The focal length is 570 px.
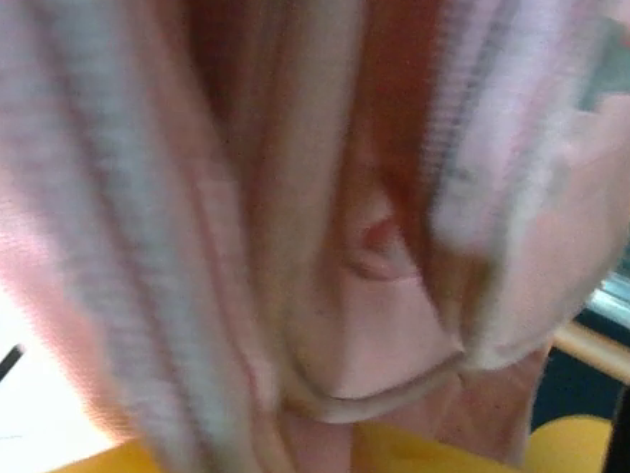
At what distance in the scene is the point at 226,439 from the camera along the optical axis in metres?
0.07

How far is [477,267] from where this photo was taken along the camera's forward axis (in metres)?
0.09

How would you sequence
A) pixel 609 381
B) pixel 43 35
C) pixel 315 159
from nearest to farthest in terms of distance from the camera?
1. pixel 43 35
2. pixel 315 159
3. pixel 609 381

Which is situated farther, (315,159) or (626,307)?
(626,307)

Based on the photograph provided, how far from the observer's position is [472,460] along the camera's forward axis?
0.253ft

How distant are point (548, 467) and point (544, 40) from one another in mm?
826

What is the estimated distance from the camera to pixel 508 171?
0.266 ft

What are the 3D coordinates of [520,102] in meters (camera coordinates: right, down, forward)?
(0.027, -0.017, 0.076)

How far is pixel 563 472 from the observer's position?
0.77 metres

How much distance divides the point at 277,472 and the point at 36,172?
48 millimetres

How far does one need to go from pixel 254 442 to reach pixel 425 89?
5.1cm

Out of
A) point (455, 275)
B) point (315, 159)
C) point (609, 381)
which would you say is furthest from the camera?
point (609, 381)

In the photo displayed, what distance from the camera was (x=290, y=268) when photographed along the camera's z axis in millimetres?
76

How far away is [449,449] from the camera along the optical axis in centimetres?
8.0

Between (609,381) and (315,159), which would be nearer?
(315,159)

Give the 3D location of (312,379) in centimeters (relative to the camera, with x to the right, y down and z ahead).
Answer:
(-0.1, 2.2, 8.8)

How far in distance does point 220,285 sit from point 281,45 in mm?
28

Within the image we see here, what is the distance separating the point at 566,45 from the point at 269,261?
4.6 centimetres

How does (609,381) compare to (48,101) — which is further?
(609,381)

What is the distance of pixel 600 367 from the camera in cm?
82.0

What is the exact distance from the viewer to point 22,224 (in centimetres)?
5.4

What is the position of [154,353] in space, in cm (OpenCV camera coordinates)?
(-1.7, 1.3, 6.1)
